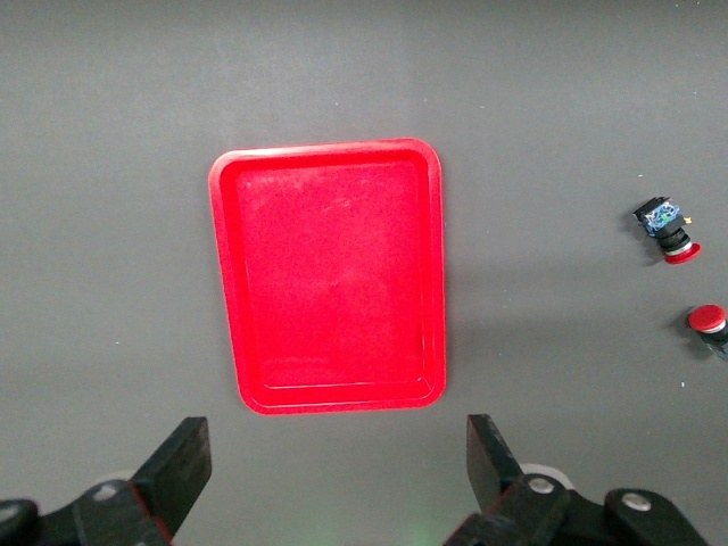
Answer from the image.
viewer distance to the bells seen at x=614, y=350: no bells visible
red tray position in the image: x=328, y=278
